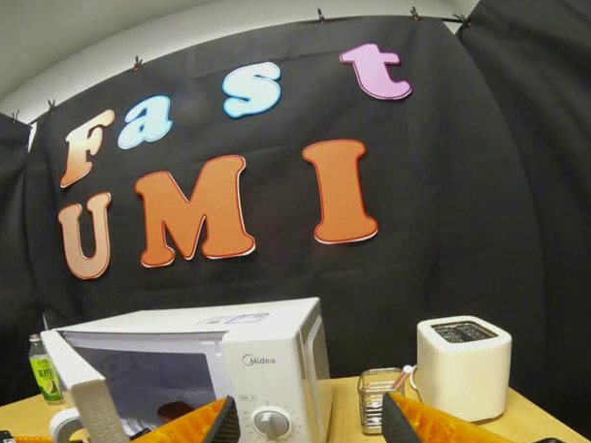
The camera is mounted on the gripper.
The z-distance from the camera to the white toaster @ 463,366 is thirty-three centimetres.
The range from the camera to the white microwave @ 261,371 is twenty-eight centimetres.
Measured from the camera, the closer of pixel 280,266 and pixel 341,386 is pixel 341,386.
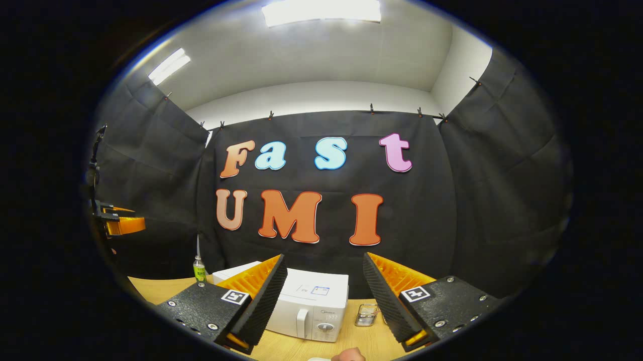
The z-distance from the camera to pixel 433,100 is one hundred sixty-five centimetres.
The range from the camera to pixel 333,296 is thirty-six centimetres.
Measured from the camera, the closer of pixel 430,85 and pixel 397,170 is pixel 397,170.
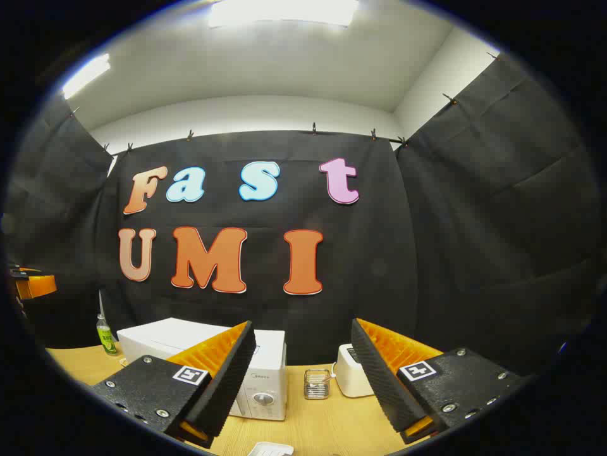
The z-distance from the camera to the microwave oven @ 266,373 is twenty-eight centimetres.
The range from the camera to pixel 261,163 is ninety-one centimetres.
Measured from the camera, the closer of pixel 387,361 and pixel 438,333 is pixel 387,361.
